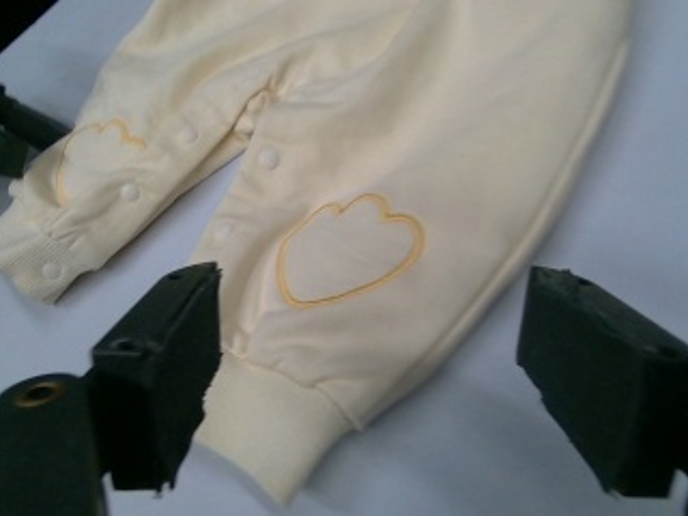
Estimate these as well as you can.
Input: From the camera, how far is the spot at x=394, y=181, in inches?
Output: 7.8 in.
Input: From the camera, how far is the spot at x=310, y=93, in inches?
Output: 9.2 in.
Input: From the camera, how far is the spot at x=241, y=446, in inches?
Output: 6.8 in.
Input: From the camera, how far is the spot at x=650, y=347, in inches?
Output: 2.8 in.
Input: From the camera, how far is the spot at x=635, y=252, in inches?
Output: 6.6 in.
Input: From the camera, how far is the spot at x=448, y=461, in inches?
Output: 6.0 in.
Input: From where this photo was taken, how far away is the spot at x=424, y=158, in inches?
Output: 7.8 in.
